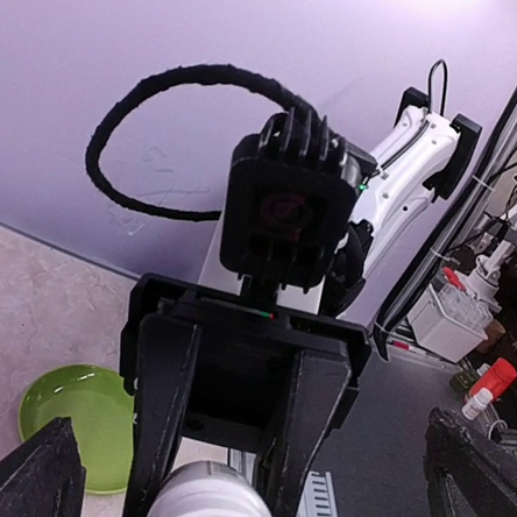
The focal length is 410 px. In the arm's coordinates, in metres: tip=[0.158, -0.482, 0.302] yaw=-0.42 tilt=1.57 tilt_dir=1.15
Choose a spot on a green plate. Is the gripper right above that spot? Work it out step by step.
Green plate: at (86, 394)
Spot straight below the gripper: (233, 464)
Error right in the image ≈ -0.063 m
Error up in the image ≈ 0.218 m
Image right, in the arm's axes = (cos(yaw), sin(yaw)) = (cos(-0.42), sin(-0.42)) = (0.913, -0.408)
Image up, in the arm's axes = (-sin(yaw), cos(yaw)) = (0.408, 0.913)
Move = error right · image right + error up · image up = -0.063 · (0.913, -0.408) + 0.218 · (0.408, 0.913) = (0.031, 0.225) m
Target = tip + move = (0.158, -0.482) + (0.031, 0.225) = (0.189, -0.257) m
Distance to move = √(0.031² + 0.225²) = 0.227 m
Lined up (within 0.02 m)? 0.227 ≥ 0.02, so no
